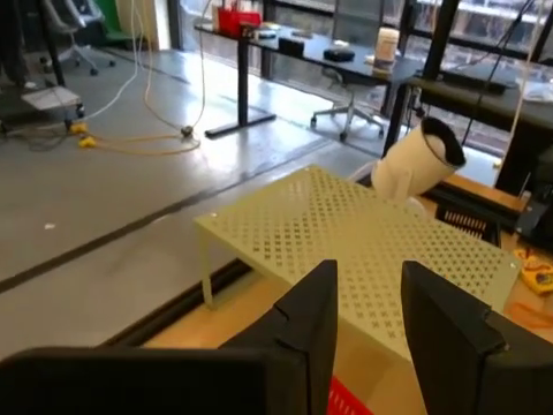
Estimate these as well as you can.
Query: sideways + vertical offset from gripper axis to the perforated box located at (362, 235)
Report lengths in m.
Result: 0.023 meters right; 0.113 meters down
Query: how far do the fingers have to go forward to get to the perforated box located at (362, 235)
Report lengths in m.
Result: approximately 0.288 meters
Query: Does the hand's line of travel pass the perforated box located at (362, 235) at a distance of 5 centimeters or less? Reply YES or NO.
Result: NO
